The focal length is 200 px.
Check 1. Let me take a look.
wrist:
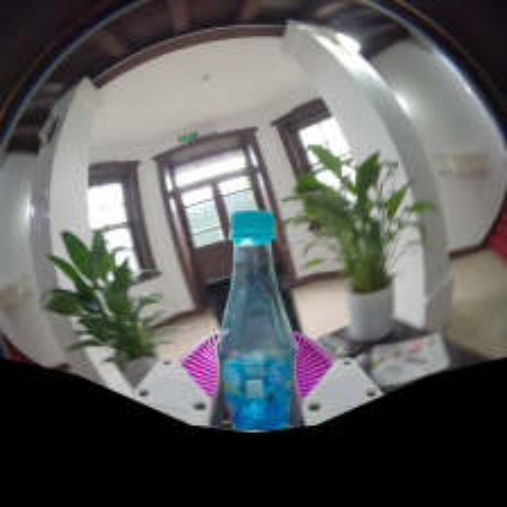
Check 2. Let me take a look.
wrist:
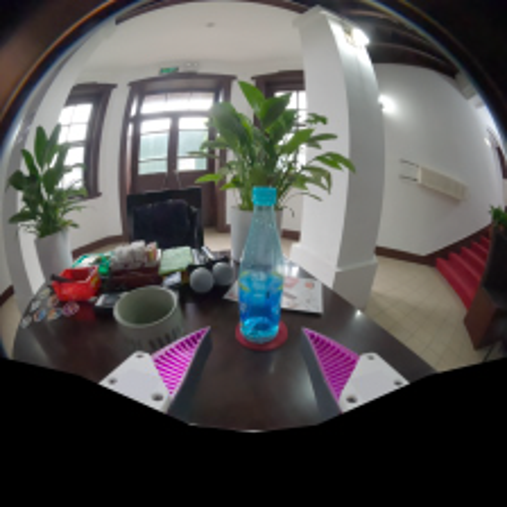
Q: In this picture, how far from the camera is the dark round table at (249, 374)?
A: approx. 0.231 metres
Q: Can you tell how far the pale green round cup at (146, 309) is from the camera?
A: approx. 0.263 metres
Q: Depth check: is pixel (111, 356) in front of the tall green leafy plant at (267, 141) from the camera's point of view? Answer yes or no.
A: yes
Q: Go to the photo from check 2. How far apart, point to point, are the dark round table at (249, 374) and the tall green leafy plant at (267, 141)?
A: approx. 0.565 metres
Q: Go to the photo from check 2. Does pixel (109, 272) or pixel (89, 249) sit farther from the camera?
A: pixel (89, 249)
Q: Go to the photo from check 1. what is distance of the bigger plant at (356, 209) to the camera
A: approx. 0.449 metres
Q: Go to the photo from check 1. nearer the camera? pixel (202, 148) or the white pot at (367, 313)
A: the white pot at (367, 313)
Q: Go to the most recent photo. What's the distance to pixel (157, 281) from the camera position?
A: approx. 0.430 metres
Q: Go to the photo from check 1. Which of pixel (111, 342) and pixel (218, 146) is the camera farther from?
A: pixel (218, 146)
